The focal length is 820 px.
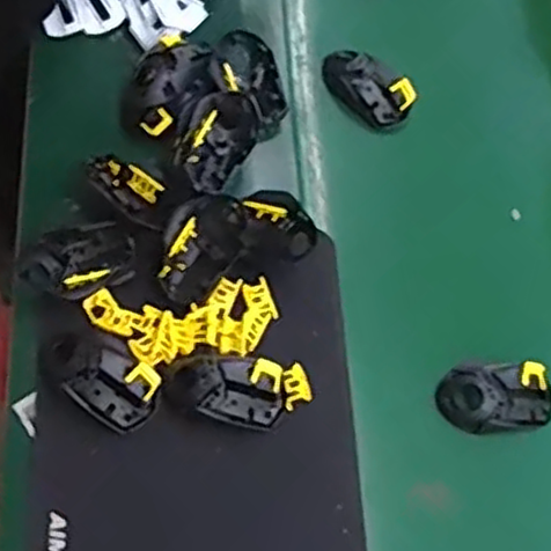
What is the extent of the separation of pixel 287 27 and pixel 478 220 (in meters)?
0.379

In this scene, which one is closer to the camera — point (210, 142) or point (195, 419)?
point (195, 419)

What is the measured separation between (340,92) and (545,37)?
33.3cm

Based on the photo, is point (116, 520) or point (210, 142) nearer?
point (116, 520)

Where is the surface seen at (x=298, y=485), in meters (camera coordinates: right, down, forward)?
(0.020, 0.196, 0.776)

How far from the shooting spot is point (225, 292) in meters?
0.831

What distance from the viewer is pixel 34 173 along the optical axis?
99.7cm

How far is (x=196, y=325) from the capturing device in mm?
811

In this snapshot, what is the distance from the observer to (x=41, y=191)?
3.252ft

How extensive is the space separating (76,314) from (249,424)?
20.1 centimetres

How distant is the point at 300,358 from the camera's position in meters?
0.846

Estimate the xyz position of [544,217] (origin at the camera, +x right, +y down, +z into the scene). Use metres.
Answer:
(0.357, -0.079, 1.125)

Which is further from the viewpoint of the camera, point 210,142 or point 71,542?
point 210,142

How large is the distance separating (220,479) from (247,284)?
20.1 centimetres

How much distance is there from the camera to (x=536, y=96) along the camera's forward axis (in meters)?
1.109

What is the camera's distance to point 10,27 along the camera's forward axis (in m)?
0.993

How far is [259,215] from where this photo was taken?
858 mm

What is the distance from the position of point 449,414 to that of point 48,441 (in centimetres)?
40.4

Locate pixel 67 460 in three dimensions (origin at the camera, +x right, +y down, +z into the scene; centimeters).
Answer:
(-19.3, 17.1, 74.7)

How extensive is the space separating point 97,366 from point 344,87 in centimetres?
44.7

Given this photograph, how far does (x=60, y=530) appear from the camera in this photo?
0.725 m
